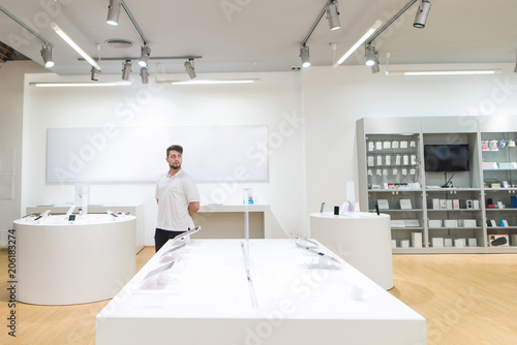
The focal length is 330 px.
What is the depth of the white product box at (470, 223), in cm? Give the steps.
Edge pixels: (462, 223), (476, 223)
Physical size ≈ 25.9 cm
Size in pixels = 476 - 462 = 14 px
Depth = focal length × physical size / size in pixels = 330 × 25.9 / 14 = 610.5 cm
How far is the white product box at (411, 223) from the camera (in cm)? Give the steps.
Edge pixels: (404, 223), (419, 223)
Physical size ≈ 27.1 cm
Size in pixels = 419 - 404 = 15 px
Depth = focal length × physical size / size in pixels = 330 × 27.1 / 15 = 596.2 cm
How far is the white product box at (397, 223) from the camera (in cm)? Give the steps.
Edge pixels: (390, 223), (405, 223)
Physical size ≈ 26.1 cm
Size in pixels = 405 - 390 = 15 px
Depth = focal length × physical size / size in pixels = 330 × 26.1 / 15 = 574.2 cm
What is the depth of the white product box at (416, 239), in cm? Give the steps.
Edge pixels: (416, 232), (416, 248)
Physical size ≈ 28.4 cm
Size in pixels = 248 - 232 = 16 px
Depth = focal length × physical size / size in pixels = 330 × 28.4 / 16 = 585.8 cm
